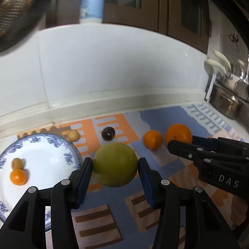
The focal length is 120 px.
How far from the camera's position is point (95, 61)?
0.816ft

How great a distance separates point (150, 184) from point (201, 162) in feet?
0.182

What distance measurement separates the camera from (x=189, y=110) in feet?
1.312

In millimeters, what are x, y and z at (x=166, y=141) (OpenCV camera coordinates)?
(64, 24, 170)

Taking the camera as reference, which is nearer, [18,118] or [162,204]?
[162,204]

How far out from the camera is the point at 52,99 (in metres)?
0.252

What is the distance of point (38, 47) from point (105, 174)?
11.02 inches

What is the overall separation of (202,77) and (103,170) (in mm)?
610

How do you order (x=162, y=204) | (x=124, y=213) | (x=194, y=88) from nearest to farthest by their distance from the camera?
1. (x=162, y=204)
2. (x=124, y=213)
3. (x=194, y=88)

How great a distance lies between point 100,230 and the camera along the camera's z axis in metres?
0.107

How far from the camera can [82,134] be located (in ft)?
0.826

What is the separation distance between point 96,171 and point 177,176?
159mm

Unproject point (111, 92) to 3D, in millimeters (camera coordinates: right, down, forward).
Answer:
(-37, -88, 318)

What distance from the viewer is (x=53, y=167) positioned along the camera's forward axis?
17.2cm

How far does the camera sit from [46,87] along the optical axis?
22.8 cm

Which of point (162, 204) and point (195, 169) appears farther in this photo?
point (195, 169)

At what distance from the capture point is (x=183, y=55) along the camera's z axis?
0.338 meters
